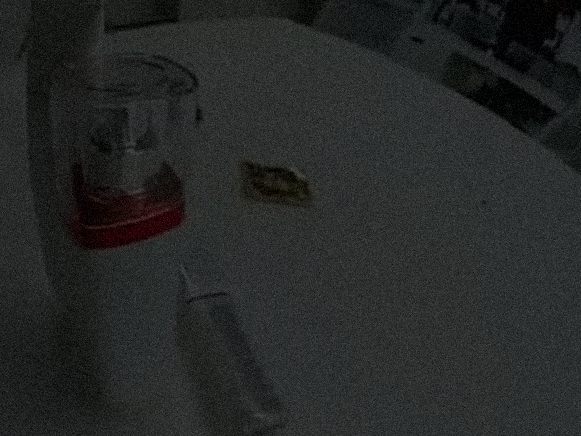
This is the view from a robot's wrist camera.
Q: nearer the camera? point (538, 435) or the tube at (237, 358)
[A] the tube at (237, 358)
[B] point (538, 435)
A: A
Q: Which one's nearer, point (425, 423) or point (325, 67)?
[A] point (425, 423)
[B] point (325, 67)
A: A
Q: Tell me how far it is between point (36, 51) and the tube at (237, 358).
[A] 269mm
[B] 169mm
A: B
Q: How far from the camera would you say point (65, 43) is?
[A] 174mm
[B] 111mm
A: B
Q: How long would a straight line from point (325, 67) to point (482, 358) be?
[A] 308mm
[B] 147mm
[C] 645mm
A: C
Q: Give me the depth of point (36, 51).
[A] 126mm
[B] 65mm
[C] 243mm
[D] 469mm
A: A
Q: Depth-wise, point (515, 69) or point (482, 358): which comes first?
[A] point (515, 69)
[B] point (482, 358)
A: B
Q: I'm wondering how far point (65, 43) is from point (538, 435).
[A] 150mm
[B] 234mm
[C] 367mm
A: C
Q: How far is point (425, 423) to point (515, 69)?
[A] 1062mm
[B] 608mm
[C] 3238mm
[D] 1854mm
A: C
